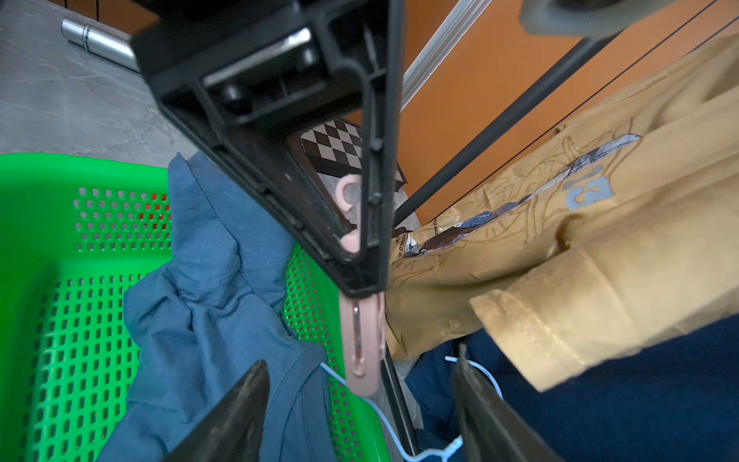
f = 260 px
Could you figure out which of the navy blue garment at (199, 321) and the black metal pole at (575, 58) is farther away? black metal pole
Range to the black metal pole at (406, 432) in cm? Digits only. 31.7
